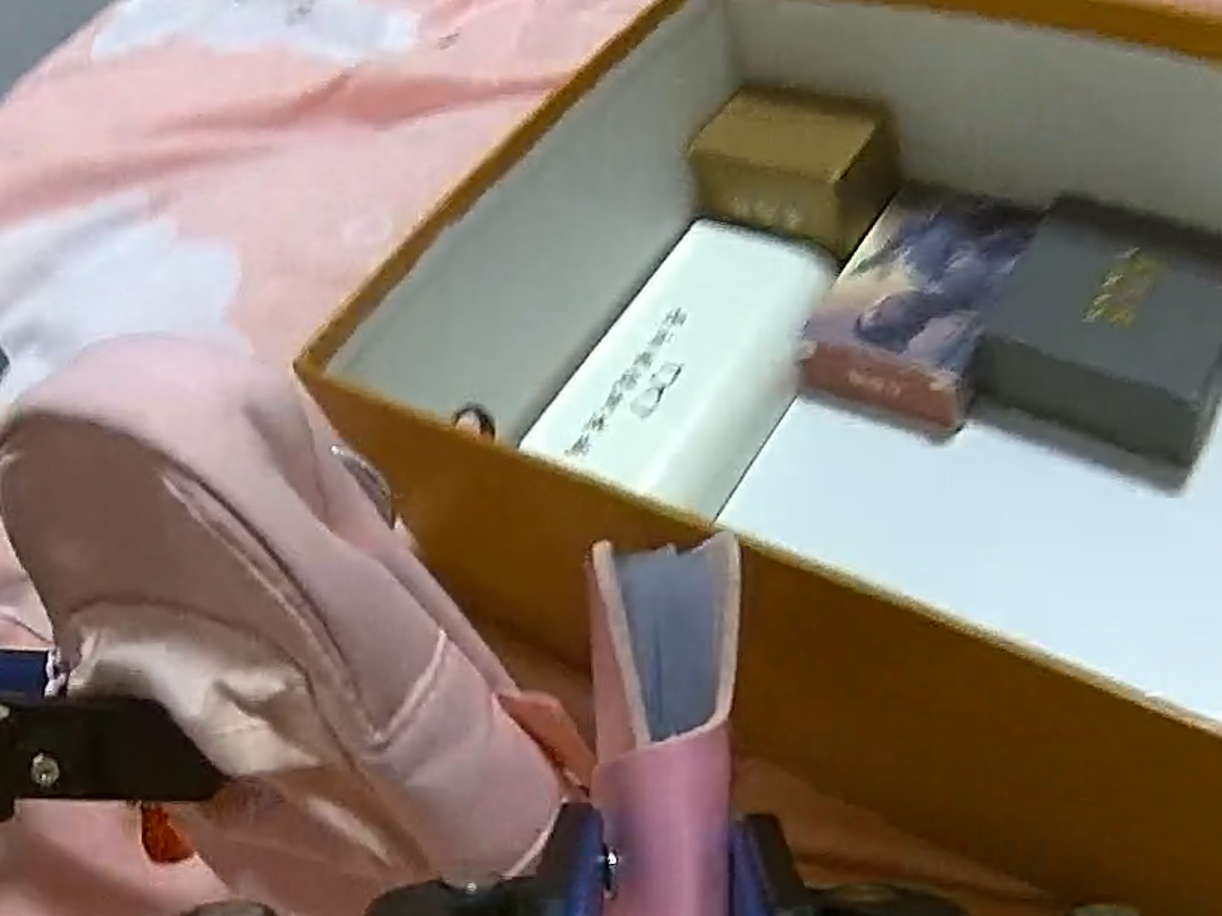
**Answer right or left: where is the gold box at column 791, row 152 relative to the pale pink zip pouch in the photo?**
Right.

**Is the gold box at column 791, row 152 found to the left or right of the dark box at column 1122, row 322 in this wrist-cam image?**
Left.

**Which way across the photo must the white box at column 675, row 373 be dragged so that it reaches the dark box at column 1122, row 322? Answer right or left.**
Right.

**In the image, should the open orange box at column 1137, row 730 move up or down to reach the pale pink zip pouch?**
Up.

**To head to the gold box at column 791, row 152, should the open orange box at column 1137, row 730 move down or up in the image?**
Up.

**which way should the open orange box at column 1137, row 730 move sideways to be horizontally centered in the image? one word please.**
Left.

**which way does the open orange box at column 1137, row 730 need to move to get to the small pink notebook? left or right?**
Left.

